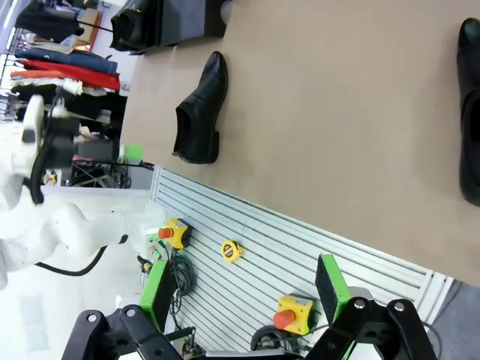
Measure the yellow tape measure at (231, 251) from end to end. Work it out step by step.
Actual span ≈ 6.4 cm
Edges: (222, 242), (238, 258)
Apparent span = √((238 - 222)² + (258 - 242)²) = 23 px
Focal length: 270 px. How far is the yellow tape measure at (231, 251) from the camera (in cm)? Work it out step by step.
Distance = focal length · actual span / apparent span = 270 · 6.4 / 23 = 75.1 cm
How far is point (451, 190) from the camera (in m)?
0.304
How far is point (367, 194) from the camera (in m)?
0.396
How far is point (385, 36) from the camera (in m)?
0.363
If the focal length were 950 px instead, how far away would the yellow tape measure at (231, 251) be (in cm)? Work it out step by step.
Distance = focal length · actual span / apparent span = 950 · 6.4 / 23 = 264.3 cm
